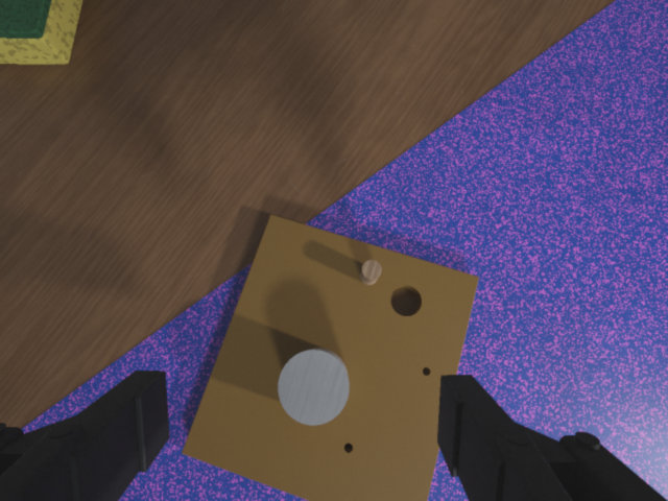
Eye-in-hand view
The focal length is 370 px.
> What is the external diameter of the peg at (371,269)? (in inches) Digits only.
0.4
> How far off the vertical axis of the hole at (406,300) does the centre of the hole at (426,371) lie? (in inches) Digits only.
1.5
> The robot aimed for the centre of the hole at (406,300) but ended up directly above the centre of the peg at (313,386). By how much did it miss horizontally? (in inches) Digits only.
2.5
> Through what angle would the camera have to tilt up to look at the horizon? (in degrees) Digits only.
77
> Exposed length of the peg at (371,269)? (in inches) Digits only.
0.8
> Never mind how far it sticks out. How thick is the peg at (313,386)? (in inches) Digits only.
1.3
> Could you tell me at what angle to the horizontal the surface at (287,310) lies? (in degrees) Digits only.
0
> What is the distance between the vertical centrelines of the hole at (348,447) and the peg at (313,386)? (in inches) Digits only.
1.4
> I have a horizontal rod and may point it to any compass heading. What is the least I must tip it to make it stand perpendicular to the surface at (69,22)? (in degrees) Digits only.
0
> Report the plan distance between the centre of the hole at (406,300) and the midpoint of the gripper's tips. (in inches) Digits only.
2.4
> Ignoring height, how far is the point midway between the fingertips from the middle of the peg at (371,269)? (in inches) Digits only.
2.4
